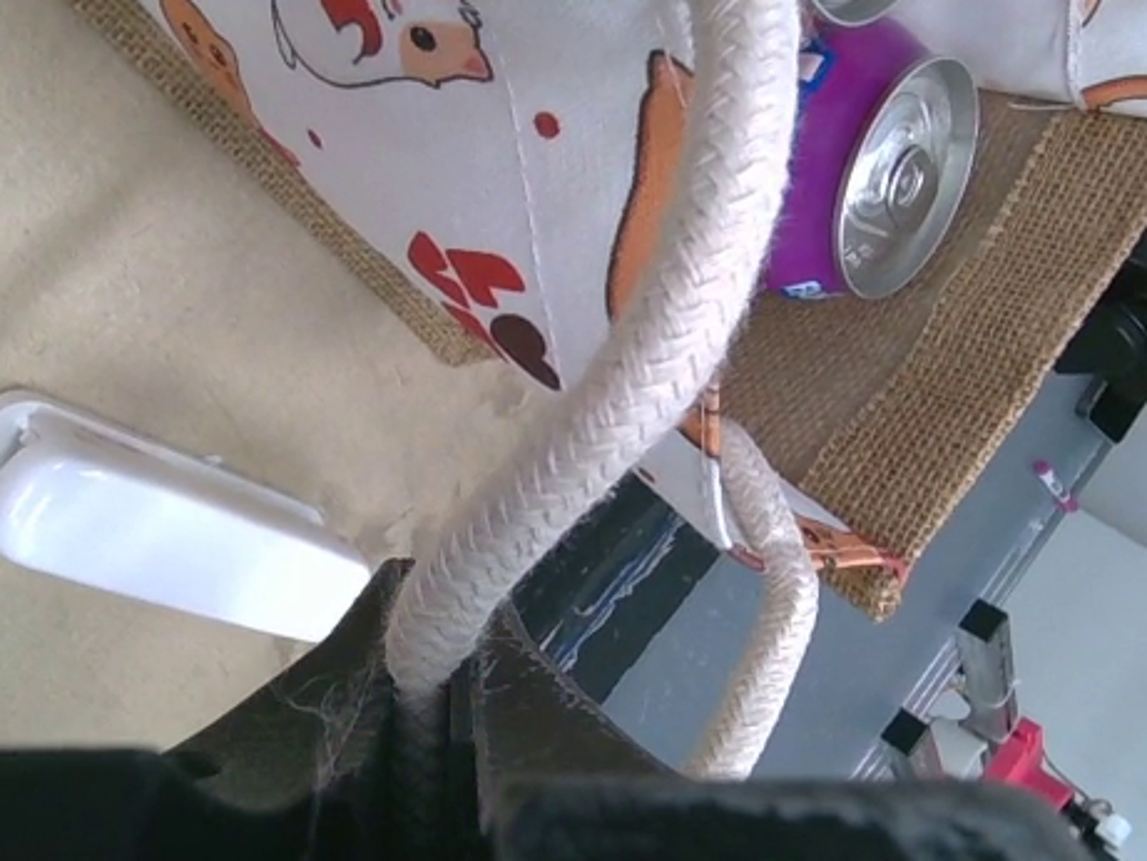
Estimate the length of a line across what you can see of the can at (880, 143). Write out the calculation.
Physical size ≈ 5.6 cm
Edges: (856, 294), (900, 29)
Size in the image = √((900 - 856)² + (294 - 29)²) = 269 px
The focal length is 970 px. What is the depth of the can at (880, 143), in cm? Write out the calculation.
Depth = focal length · physical size / size in the image = 970 · 5.6 / 269 = 20.2 cm
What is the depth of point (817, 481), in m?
0.21
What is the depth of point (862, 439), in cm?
21.3
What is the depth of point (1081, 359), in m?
0.35
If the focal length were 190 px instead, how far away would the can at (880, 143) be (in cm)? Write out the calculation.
Depth = focal length · physical size / size in the image = 190 · 5.6 / 269 = 4.0 cm
